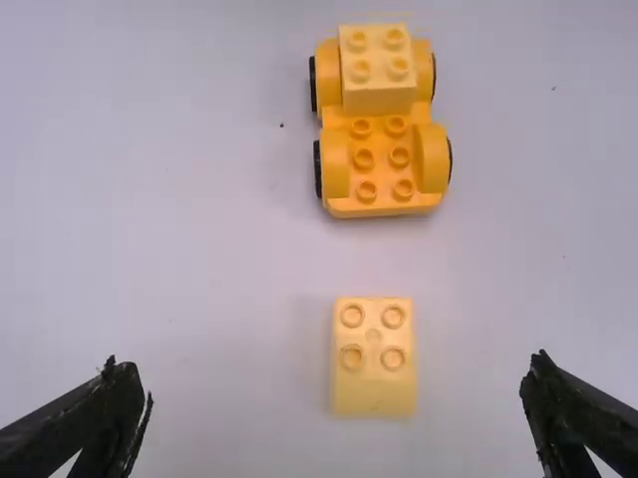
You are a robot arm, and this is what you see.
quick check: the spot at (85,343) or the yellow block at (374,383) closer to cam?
The yellow block at (374,383).
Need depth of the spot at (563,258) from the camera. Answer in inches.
Around 7.2 in.
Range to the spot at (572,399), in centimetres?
Around 7.6 cm.
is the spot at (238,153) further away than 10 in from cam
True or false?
False.
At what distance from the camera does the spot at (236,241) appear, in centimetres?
Around 18.8 cm.
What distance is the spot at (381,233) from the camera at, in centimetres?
Around 18.8 cm.
